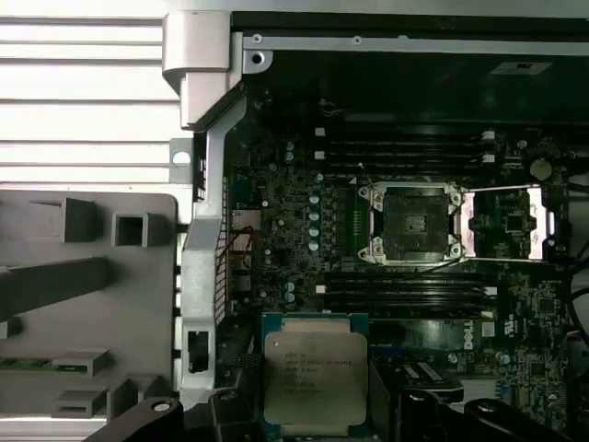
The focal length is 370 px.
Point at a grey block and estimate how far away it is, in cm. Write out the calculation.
Pixel: (80, 404)
Edges: (78, 390), (79, 417)
Apparent span = √((79 - 78)² + (417 - 390)²) = 27 px
True span ≈ 2.2 cm
Distance from the camera = focal length · true span / apparent span = 370 · 2.2 / 27 = 30.1 cm
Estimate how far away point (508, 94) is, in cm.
26.1
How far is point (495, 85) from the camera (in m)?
0.25
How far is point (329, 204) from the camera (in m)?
0.33
